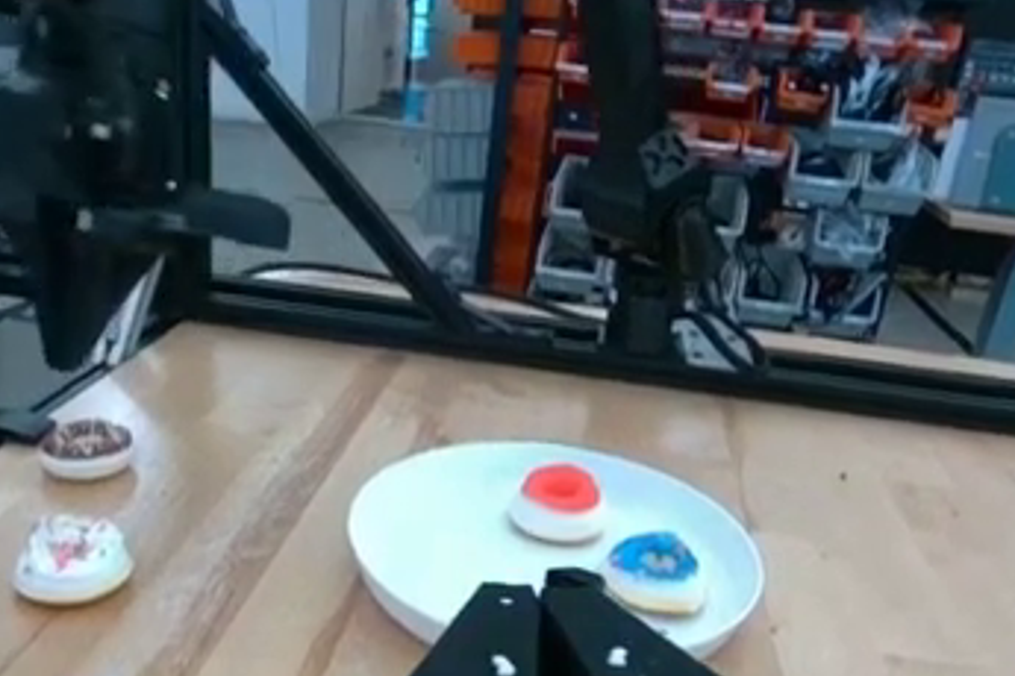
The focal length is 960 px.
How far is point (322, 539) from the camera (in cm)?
47.0
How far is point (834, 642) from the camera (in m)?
0.429
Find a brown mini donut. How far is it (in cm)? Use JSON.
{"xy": [89, 442], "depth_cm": 50.5}
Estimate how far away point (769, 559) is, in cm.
48.9
